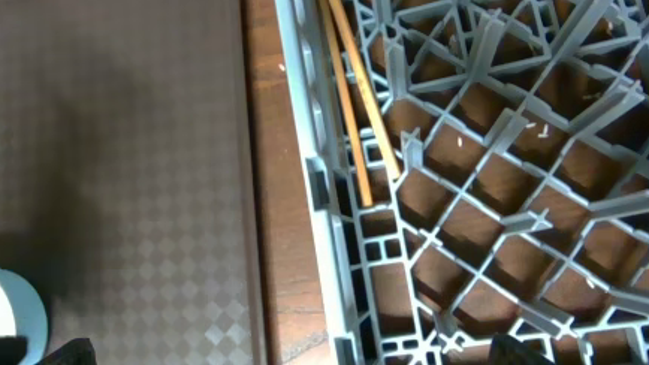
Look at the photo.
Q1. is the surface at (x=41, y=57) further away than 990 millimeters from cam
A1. nope

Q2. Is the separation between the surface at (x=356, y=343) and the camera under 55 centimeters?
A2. yep

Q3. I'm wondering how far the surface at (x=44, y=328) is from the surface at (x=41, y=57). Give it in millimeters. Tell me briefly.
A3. As the crow flies, the surface at (x=41, y=57) to the surface at (x=44, y=328) is 236 millimeters.

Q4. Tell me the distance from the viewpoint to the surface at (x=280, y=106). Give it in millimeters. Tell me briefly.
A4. The surface at (x=280, y=106) is at a depth of 375 millimeters.

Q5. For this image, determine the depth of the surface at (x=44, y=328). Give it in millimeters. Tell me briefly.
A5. The distance from the camera to the surface at (x=44, y=328) is 376 millimeters.

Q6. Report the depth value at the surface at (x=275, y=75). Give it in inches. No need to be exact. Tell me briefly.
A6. From the lens, the surface at (x=275, y=75) is about 15 inches away.

